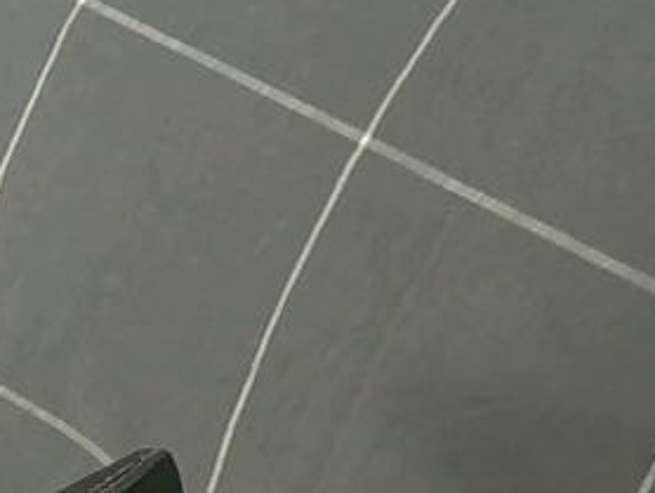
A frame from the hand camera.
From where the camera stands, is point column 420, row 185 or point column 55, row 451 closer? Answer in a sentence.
Point column 420, row 185 and point column 55, row 451 differ in depth, and the closer of them is point column 420, row 185.

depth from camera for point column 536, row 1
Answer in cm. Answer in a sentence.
Point column 536, row 1 has a depth from the camera of 21.1 cm.

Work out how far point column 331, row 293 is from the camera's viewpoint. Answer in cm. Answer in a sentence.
Point column 331, row 293 sits 21.5 cm from the camera.

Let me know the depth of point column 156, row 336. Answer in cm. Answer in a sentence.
Along the camera's viewing axis, point column 156, row 336 is 23.1 cm out.

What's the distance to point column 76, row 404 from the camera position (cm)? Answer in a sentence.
The distance between the camera and point column 76, row 404 comes out to 23.8 cm.

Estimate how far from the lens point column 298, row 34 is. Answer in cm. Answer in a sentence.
The scene depth at point column 298, row 34 is 23.3 cm.

